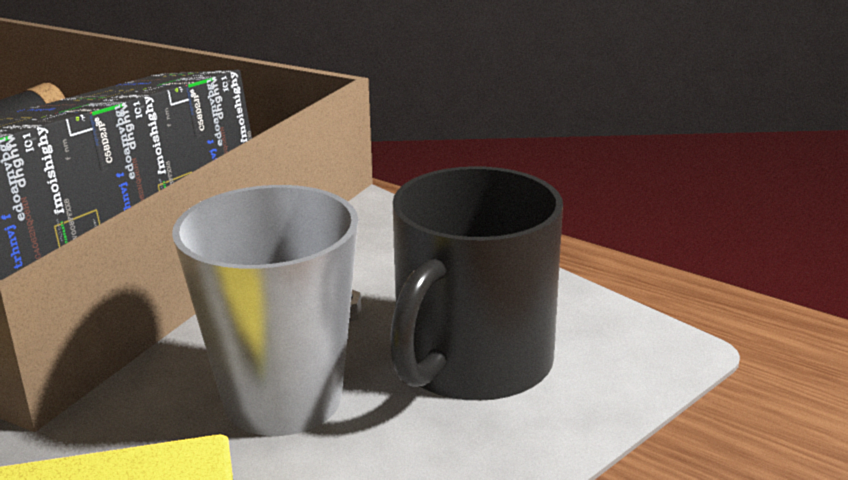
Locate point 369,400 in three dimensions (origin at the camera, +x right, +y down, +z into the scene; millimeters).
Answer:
(-26, 75, 475)

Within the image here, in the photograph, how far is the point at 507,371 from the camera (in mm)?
469

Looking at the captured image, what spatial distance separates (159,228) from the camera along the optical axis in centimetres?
50.4

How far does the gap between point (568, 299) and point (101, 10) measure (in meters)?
2.540

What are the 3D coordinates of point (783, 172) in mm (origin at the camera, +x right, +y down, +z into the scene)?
(985, -185, 2774)

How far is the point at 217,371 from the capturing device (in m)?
0.445

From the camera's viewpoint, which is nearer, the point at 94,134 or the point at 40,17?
the point at 94,134

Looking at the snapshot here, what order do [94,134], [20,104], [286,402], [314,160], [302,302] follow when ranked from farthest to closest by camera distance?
[20,104] → [314,160] → [94,134] → [286,402] → [302,302]

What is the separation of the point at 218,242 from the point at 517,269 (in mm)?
136

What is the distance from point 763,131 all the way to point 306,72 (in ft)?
8.580

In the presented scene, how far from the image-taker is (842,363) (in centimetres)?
50.2

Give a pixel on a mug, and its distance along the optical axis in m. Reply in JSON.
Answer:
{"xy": [475, 281], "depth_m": 0.444}

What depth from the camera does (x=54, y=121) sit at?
510 millimetres

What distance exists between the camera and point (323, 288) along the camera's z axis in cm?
41.8

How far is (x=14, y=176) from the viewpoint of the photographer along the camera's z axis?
48.7 cm

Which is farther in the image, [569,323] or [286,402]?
[569,323]

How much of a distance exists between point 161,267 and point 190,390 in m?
0.068

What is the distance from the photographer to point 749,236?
2.445 metres
